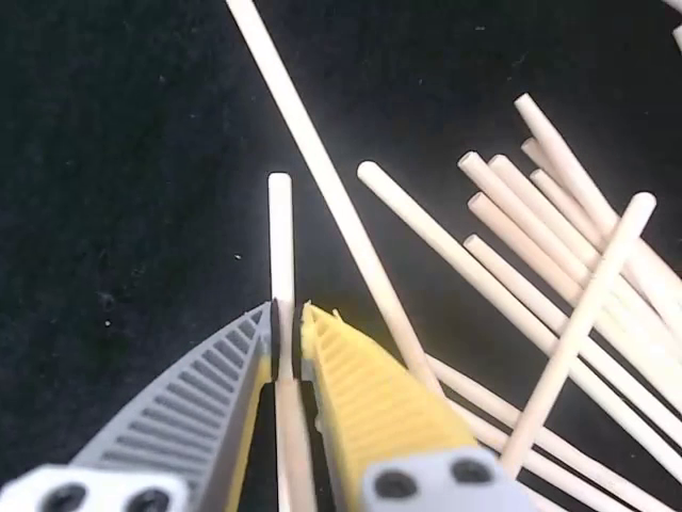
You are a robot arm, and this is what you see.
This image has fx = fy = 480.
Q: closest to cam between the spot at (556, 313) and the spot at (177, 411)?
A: The spot at (177, 411), I think.
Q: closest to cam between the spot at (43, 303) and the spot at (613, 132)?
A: The spot at (43, 303), I think.
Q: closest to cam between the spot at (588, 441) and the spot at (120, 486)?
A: The spot at (120, 486), I think.
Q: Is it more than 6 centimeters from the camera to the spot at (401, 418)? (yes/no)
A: yes
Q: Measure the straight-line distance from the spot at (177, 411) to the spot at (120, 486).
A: They're about 2.1 centimeters apart.
